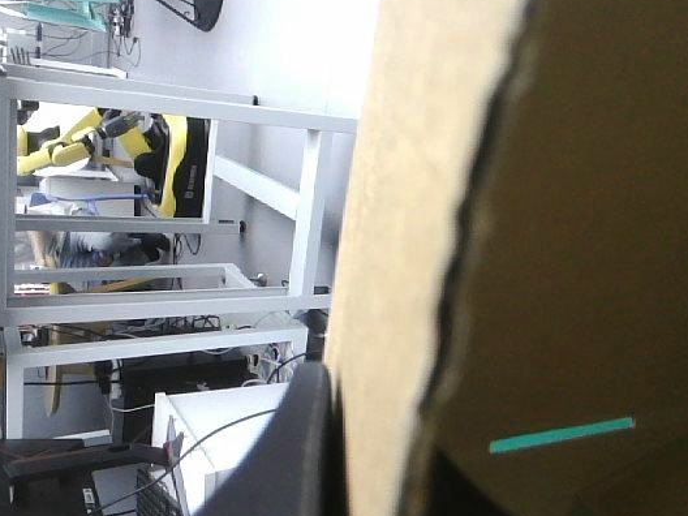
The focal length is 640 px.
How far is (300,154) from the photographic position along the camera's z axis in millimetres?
2482

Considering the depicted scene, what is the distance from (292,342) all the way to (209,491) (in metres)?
0.82

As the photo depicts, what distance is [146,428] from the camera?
205.0cm

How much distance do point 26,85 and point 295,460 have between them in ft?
5.95

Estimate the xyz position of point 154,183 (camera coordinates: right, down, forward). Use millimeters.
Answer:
(-1038, -412, 3518)

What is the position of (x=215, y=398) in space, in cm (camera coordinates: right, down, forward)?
(-36.5, 39.9, 184.7)

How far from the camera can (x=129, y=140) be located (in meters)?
3.45

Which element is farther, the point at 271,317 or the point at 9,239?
the point at 271,317

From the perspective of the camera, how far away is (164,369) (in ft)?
7.09

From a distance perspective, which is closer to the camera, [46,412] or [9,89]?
[9,89]

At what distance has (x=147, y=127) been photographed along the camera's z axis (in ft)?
11.41

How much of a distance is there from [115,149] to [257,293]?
1.88m

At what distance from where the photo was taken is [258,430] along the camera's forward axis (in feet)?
5.51

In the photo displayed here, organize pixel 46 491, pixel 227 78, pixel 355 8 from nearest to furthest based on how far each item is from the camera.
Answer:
1. pixel 46 491
2. pixel 355 8
3. pixel 227 78

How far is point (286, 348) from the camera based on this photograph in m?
2.27

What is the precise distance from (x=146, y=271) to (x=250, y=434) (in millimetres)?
1309

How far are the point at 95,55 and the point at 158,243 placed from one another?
2793 millimetres

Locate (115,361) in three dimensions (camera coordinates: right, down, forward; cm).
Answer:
(-74.0, 33.5, 210.0)

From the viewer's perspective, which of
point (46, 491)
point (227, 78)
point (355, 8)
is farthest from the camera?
point (227, 78)

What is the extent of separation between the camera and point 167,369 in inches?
85.26

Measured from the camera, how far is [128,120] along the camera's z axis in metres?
3.38

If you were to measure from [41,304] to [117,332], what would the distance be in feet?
1.19
